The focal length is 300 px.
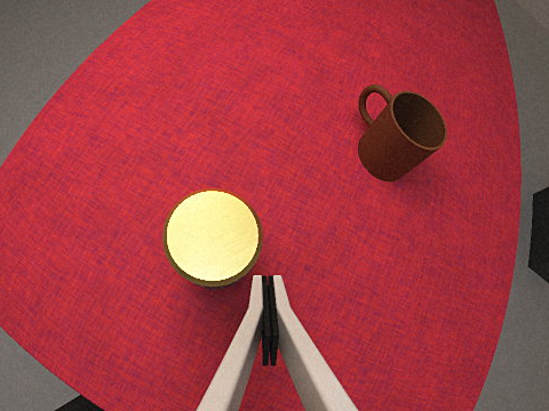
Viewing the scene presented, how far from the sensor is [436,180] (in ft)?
1.298

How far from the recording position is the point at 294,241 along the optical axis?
13.16 inches

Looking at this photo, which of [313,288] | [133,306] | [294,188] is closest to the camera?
[133,306]

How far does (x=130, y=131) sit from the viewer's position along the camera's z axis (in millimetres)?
341

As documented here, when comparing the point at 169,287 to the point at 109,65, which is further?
the point at 109,65

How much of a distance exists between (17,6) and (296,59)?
7.227 ft

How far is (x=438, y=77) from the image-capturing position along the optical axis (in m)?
0.473

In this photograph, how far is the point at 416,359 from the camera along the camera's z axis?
0.315 meters

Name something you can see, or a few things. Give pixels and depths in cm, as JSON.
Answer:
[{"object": "mug", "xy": [390, 142], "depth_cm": 31.3}, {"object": "can", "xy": [213, 238], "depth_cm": 21.1}]

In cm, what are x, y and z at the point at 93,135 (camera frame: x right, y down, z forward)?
(-23.0, -9.1, 33.1)

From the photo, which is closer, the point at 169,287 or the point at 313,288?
the point at 169,287

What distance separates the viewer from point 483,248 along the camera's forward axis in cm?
37.8

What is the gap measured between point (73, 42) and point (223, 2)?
1241mm

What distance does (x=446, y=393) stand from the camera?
0.305m

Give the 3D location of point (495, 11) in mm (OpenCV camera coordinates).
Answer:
(761, -645, 683)

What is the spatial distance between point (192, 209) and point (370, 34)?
0.469 metres

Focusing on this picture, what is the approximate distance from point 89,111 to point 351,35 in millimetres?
437

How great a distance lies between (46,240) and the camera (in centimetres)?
28.3
